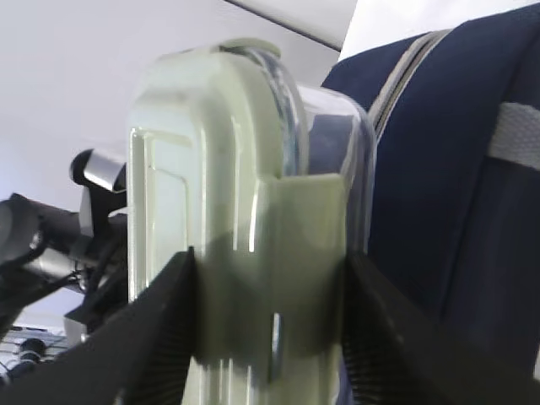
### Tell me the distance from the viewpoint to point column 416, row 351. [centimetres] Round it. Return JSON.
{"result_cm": 7}

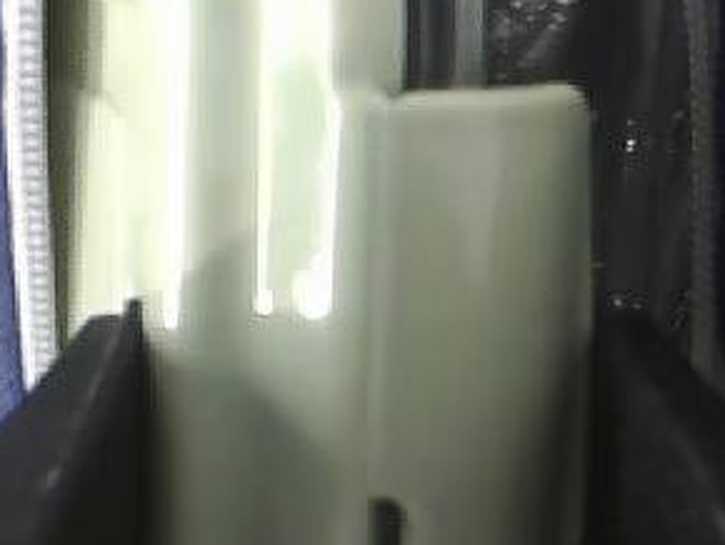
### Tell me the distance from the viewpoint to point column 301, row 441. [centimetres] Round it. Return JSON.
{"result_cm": 9}

